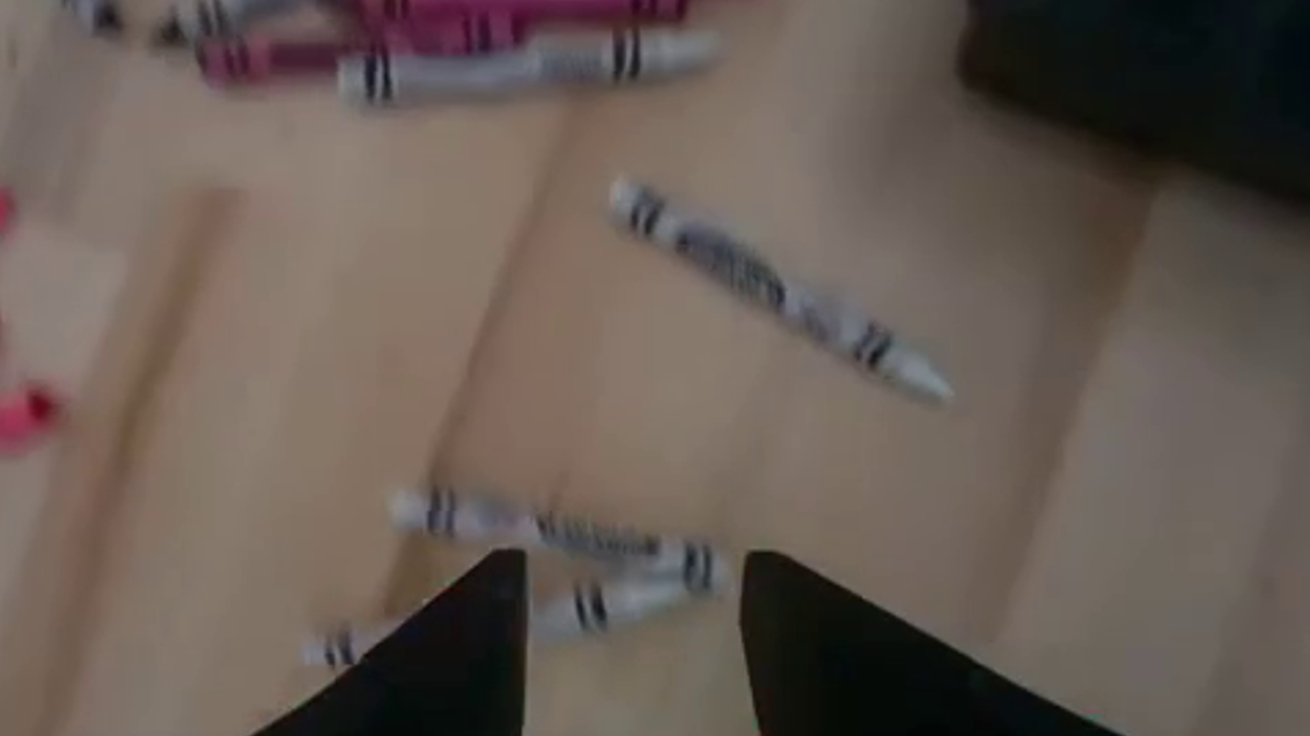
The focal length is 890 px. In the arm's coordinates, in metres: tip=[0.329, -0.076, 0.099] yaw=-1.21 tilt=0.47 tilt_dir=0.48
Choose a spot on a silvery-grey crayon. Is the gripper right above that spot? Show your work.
Silvery-grey crayon: at (210, 9)
Where the gripper would land: (632, 576)
Error right in the image: about -0.105 m
Error up in the image: about 0.142 m
Image right, in the arm's axes = (cos(yaw), sin(yaw)) = (cos(-1.21), sin(-1.21)) = (0.353, -0.936)
Image up, in the arm's axes = (-sin(yaw), cos(yaw)) = (0.936, 0.353)
Move = error right * image right + error up * image up = -0.105 * (0.353, -0.936) + 0.142 * (0.936, 0.353) = (0.096, 0.148) m
New position = tip + move = (0.329, -0.076) + (0.096, 0.148) = (0.425, 0.072) m
Distance to move = sqrt(0.096^2 + 0.148^2) = 0.176 m
Lined up (within 0.02 m)? 0.176 >= 0.02, so no
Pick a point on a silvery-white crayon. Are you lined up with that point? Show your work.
Silvery-white crayon: at (668, 226)
Where the gripper would land: (632, 576)
Error right in the image: about 0.010 m
Error up in the image: about 0.082 m
Image right, in the arm's axes = (cos(yaw), sin(yaw)) = (cos(-1.21), sin(-1.21)) = (0.353, -0.936)
Image up, in the arm's axes = (-sin(yaw), cos(yaw)) = (0.936, 0.353)
Move = error right * image right + error up * image up = 0.010 * (0.353, -0.936) + 0.082 * (0.936, 0.353) = (0.080, 0.020) m
New position = tip + move = (0.329, -0.076) + (0.080, 0.020) = (0.409, -0.056) m
Distance to move = sqrt(0.080^2 + 0.020^2) = 0.082 m
Lined up (within 0.02 m)? 0.082 >= 0.02, so no
